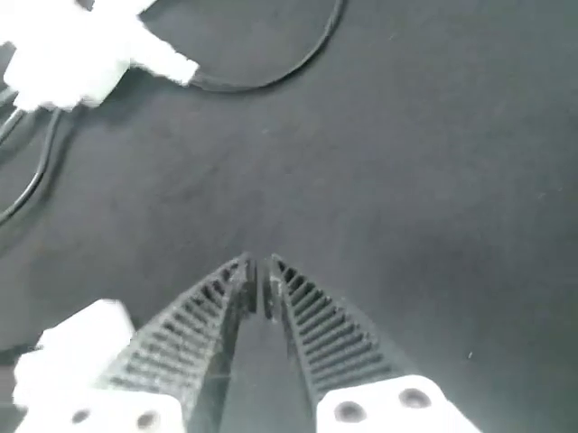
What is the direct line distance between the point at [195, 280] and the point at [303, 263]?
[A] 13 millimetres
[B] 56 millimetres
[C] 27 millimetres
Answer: [B] 56 millimetres
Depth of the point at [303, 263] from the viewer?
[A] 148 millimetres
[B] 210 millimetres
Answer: [B] 210 millimetres
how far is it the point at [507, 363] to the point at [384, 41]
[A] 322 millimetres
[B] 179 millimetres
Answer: [B] 179 millimetres
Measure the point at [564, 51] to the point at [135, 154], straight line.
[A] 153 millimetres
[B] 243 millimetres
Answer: [B] 243 millimetres
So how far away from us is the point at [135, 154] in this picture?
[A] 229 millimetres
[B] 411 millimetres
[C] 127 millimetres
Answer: [A] 229 millimetres
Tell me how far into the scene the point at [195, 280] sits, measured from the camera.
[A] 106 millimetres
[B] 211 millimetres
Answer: [B] 211 millimetres
